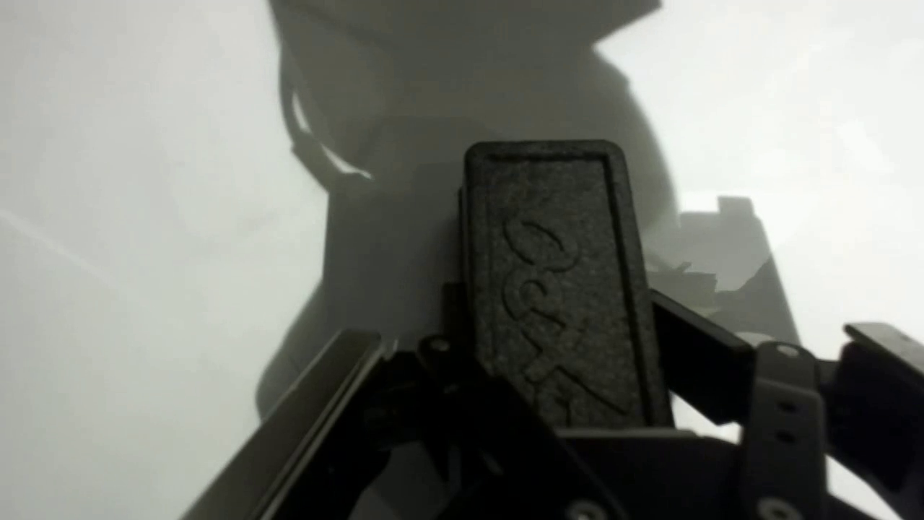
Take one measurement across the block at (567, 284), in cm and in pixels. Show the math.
Actual size: about 4.9 cm
Edges: (468, 303), (644, 271)
Size in pixels = sqrt((644 - 468)^2 + (303 - 271)^2) = 179 px
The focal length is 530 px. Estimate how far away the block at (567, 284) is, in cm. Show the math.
Distance = focal length * actual size / size in pixels = 530 * 4.9 / 179 = 14.5 cm
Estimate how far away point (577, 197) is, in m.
0.15
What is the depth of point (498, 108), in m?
0.22
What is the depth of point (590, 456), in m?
0.09
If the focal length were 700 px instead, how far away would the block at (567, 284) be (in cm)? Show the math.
Distance = focal length * actual size / size in pixels = 700 * 4.9 / 179 = 19.2 cm
